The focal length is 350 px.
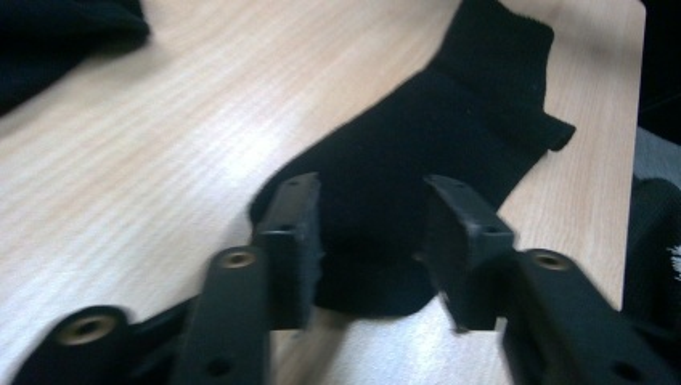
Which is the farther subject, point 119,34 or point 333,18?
point 333,18

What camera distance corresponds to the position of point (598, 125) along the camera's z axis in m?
0.23

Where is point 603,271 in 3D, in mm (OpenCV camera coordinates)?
(124, 37, 163)

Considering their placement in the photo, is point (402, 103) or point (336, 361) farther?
point (402, 103)

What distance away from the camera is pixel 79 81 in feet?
0.49

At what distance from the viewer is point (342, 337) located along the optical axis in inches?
4.71

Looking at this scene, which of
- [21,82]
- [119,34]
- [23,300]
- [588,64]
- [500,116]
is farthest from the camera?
[588,64]

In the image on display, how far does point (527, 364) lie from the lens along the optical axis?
6.1cm

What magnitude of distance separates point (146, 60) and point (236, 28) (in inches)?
2.06

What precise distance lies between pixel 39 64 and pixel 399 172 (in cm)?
15.7

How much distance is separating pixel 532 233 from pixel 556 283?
0.12 meters

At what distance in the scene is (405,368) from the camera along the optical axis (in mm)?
119

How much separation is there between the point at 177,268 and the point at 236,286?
68 mm

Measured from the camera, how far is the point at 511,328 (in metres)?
0.07

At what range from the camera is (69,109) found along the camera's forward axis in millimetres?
140

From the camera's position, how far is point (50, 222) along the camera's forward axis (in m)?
0.12

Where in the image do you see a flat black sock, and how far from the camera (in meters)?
(418,151), 0.171 meters

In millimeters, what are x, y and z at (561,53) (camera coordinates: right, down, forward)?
(172, -109, 269)
